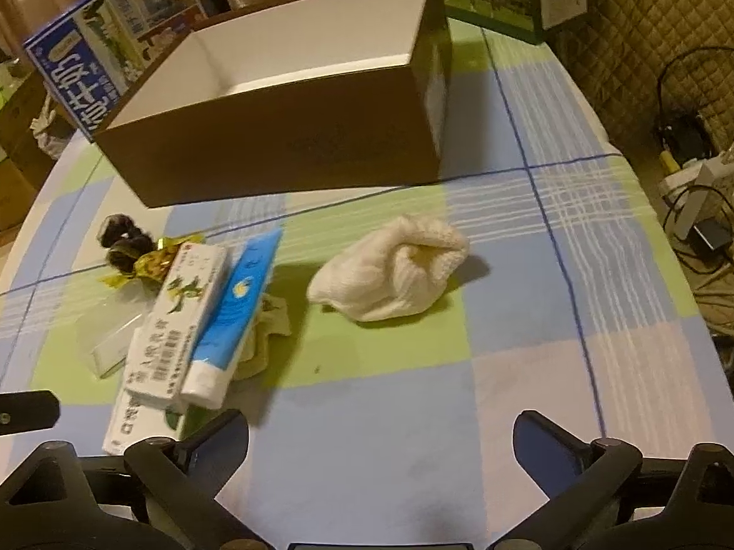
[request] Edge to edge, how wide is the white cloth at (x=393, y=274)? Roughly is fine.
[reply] The physical width of the white cloth at (x=393, y=274) comes out to 63 mm.
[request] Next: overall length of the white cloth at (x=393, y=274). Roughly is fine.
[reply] Based on the photo, the length of the white cloth at (x=393, y=274) is estimated at 97 mm.
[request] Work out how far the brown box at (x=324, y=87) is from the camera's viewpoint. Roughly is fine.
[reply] The z-distance from the camera to the brown box at (x=324, y=87) is 321 mm.
